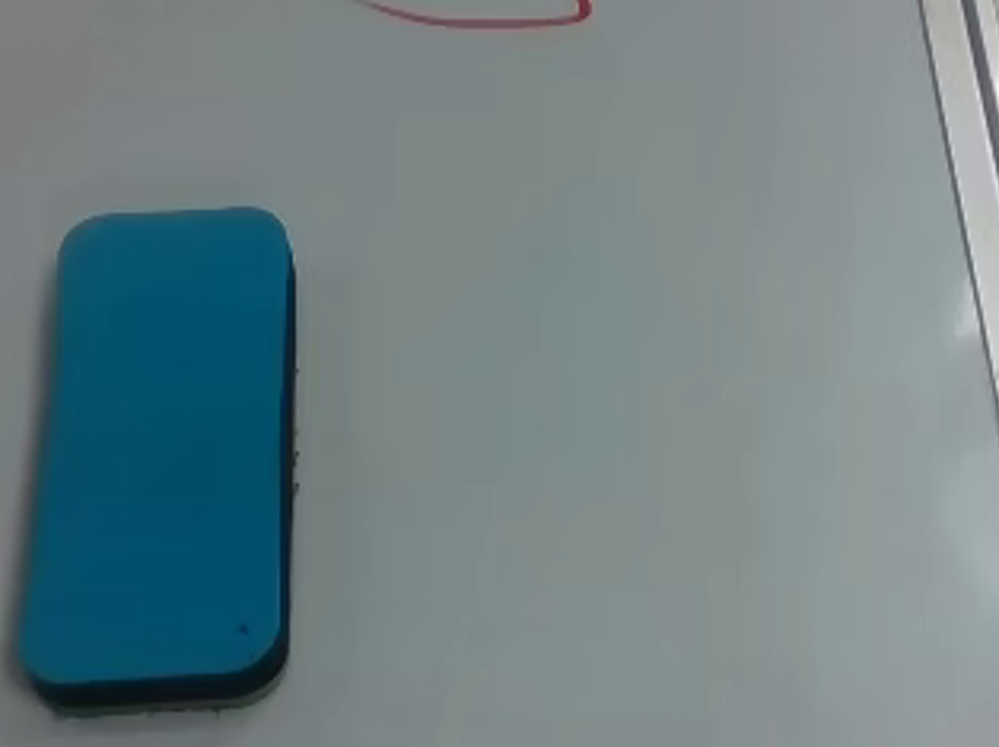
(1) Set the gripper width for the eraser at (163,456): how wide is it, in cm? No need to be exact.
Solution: About 6 centimetres across.
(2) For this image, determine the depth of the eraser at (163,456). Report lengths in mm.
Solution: Maybe 450 millimetres.
